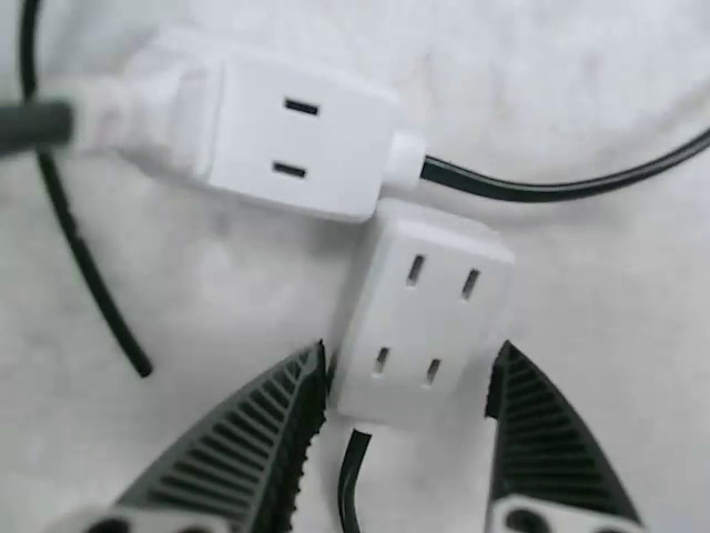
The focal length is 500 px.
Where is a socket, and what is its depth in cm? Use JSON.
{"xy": [426, 299], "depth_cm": 9.5}
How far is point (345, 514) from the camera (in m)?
0.137
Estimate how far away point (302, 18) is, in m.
0.097
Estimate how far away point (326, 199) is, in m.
0.094
